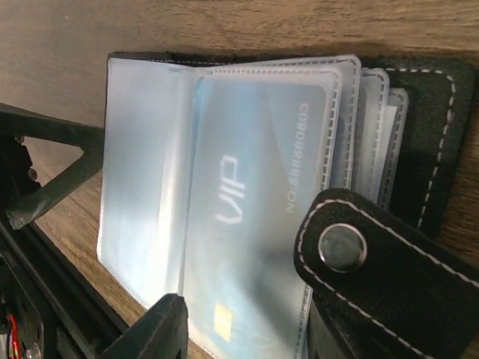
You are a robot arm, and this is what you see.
> Are you pointing at the VIP credit card at 253,223 closely enough that the miss is under 0.9 centimetres?
A) No B) Yes
A)
